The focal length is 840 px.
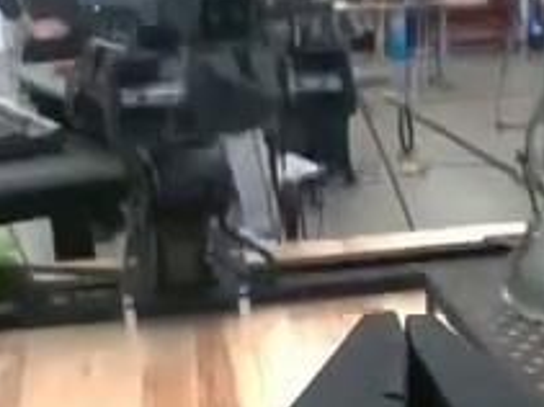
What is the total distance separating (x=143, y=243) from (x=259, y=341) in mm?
167

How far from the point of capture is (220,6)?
24.79 inches

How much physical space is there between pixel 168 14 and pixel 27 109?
0.696 meters

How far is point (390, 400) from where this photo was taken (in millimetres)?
78

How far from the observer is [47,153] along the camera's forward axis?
1166 mm

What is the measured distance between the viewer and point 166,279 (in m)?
0.805

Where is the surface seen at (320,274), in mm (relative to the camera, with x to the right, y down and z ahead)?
(50, 71, 845)

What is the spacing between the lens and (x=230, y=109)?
606 millimetres

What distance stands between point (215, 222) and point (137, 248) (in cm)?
8.2

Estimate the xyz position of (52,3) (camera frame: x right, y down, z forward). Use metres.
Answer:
(-0.746, -0.684, 2.938)

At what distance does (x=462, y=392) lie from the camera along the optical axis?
79 mm

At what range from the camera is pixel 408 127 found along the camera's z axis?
510.6 centimetres

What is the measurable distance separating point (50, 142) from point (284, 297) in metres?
0.511

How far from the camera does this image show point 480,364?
8.6 cm

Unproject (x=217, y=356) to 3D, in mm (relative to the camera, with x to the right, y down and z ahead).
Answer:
(-44, 128, 708)

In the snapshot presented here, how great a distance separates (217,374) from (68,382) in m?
0.118

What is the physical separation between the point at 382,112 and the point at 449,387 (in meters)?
5.408

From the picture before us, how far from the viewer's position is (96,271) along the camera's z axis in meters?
0.862
